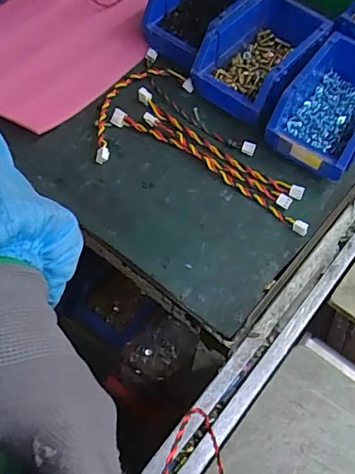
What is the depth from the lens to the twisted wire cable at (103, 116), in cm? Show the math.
Edge pixels: (180, 74), (95, 161)
Real size parallel to the image plane ≈ 14.7 cm
Apparent size = √((180 − 95)² + (161 − 74)²) = 122 px
Focal length ≈ 490 px
Depth = focal length × real size ÷ apparent size = 490 × 14.7 ÷ 122 = 59.0 cm
